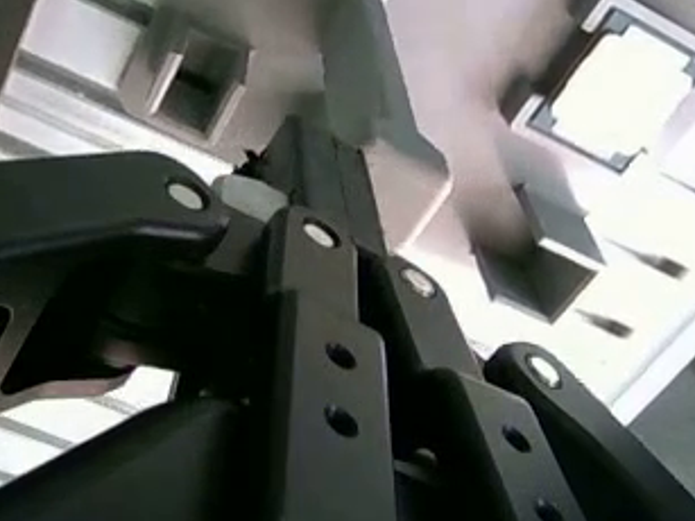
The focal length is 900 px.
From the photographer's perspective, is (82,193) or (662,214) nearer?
(82,193)

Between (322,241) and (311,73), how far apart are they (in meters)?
0.251

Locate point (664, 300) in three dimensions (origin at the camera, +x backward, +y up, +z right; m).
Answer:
(-0.446, -0.018, 0.149)

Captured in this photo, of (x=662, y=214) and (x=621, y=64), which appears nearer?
(x=621, y=64)

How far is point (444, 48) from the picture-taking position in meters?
0.359

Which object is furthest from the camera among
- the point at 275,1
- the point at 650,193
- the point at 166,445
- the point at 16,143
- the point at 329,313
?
the point at 650,193

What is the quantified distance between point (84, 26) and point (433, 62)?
0.460 feet

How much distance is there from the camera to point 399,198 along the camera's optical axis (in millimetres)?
233

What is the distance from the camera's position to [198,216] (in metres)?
0.109

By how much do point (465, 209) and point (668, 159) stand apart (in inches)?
3.44

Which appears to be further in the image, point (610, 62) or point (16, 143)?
point (16, 143)

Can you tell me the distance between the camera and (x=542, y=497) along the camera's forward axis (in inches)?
3.51

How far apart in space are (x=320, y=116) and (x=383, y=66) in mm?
100

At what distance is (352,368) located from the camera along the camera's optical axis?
94 millimetres

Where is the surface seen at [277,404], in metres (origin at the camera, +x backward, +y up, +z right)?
(-0.082, -0.013, -0.006)

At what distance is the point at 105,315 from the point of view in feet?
0.346

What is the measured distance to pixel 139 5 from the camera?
0.346 meters

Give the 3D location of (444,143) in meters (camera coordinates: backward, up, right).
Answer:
(-0.382, 0.049, 0.040)

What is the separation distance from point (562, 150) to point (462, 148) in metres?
0.040

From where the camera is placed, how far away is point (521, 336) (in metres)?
0.452

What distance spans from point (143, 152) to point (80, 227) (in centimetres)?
2.3

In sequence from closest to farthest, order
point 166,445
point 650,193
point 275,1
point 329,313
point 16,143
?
1. point 166,445
2. point 329,313
3. point 275,1
4. point 16,143
5. point 650,193

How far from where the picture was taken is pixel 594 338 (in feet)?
1.496
